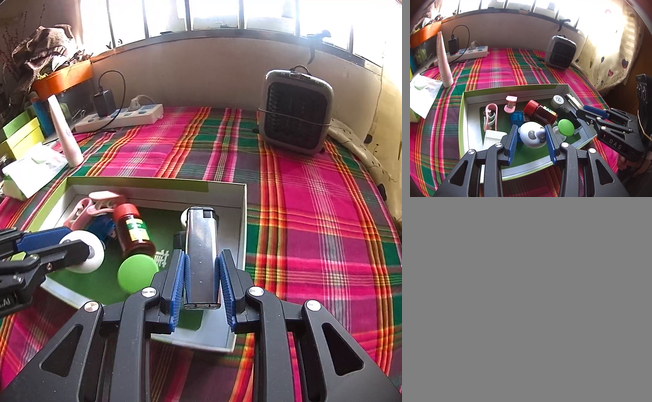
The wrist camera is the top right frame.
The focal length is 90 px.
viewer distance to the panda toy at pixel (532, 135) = 4 inches.
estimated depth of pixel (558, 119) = 7 inches.
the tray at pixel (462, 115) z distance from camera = 5 inches.
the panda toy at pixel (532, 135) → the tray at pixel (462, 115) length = 4 inches.
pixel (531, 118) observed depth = 7 inches.
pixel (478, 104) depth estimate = 6 inches.
